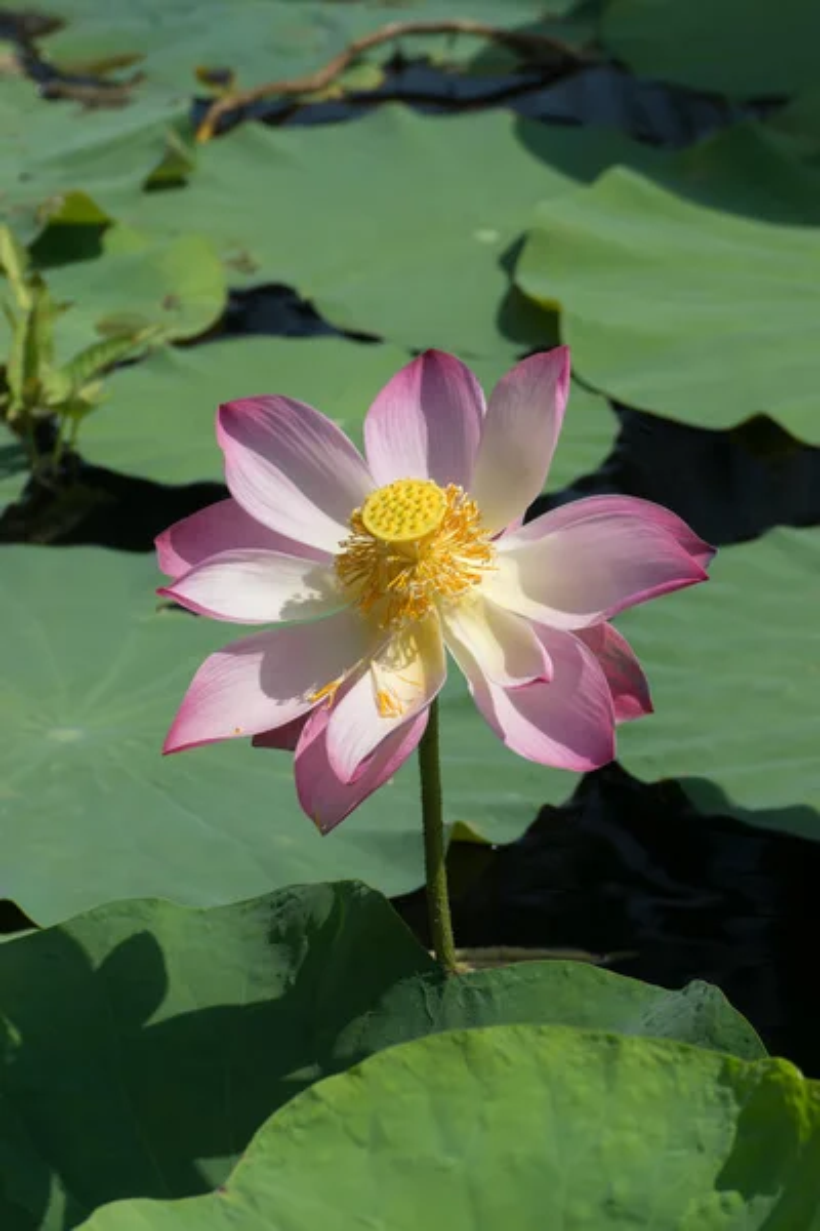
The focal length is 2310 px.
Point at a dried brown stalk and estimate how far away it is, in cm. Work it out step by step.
Location: (378, 40)
Edges: (201, 122), (583, 52)
Size in pixels = √((583 − 201)² + (122 − 52)²) = 388 px
True size ≈ 31.0 cm
Distance = focal length × true size ÷ size in pixels = 2310 × 31.0 ÷ 388 = 184.6 cm
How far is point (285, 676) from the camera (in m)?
0.825
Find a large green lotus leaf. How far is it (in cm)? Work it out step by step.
Location: (386, 218)
Edges: (115, 214), (648, 156)
Size in pixels = √((648 − 115)² + (214 − 156)²) = 536 px
True size ≈ 36.6 cm
Distance = focal length × true size ÷ size in pixels = 2310 × 36.6 ÷ 536 = 157.7 cm
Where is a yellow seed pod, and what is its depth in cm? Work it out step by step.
Location: (404, 509)
Edges: (363, 522), (445, 497)
Size in pixels = √((445 − 363)² + (522 − 497)²) = 86 px
True size ≈ 3.1 cm
Distance = focal length × true size ÷ size in pixels = 2310 × 3.1 ÷ 86 = 83.3 cm
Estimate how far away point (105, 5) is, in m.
2.075
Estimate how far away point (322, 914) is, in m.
0.860
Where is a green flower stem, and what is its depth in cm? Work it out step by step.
Location: (435, 844)
Edges: (433, 702), (447, 973)
Size in pixels = √((447 − 433)² + (973 − 702)²) = 271 px
True size ≈ 9.8 cm
Distance = focal length × true size ÷ size in pixels = 2310 × 9.8 ÷ 271 = 83.5 cm
